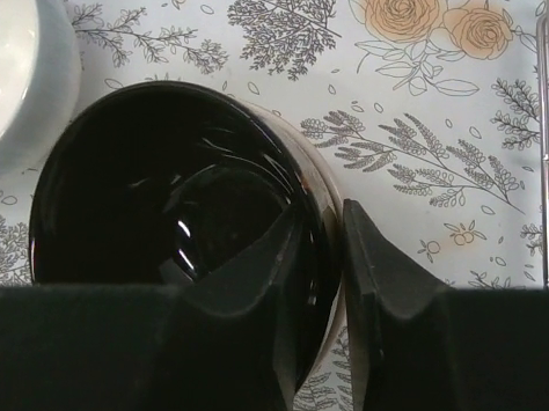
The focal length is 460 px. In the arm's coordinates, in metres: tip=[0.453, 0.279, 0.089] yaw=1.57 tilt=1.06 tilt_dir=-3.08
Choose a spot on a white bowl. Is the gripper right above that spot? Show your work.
White bowl: at (17, 50)
Where the gripper would land: (324, 211)
Offset right in the picture ≈ -0.169 m
Offset up in the picture ≈ 0.088 m
Picture right, in the arm's axes = (cos(yaw), sin(yaw)) = (cos(1.57), sin(1.57)) = (0.001, 1.000)
Picture up, in the arm's axes = (-sin(yaw), cos(yaw)) = (-1.000, 0.001)
Move = offset right × picture right + offset up × picture up = -0.169 × (0.001, 1.000) + 0.088 × (-1.000, 0.001) = (-0.088, -0.169) m
Target = tip + move = (0.453, 0.279) + (-0.088, -0.169) = (0.365, 0.110) m
Distance to move = √((-0.088)² + (-0.169)²) = 0.191 m
Lined up (within 0.02 m)? 0.191 ≥ 0.02, so no
